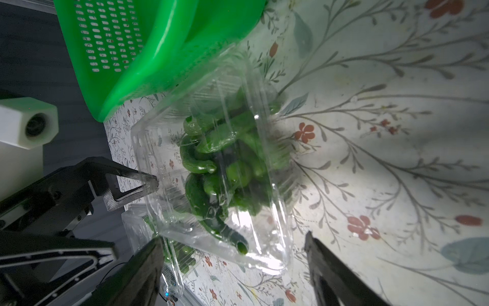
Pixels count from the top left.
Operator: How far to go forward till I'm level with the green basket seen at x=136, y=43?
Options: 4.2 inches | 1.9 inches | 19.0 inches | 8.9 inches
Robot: 8.9 inches
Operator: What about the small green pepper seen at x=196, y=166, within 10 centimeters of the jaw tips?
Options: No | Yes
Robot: Yes
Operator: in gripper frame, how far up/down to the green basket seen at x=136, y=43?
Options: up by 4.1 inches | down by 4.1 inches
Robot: up by 4.1 inches
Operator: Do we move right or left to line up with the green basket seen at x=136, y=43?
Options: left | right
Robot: left
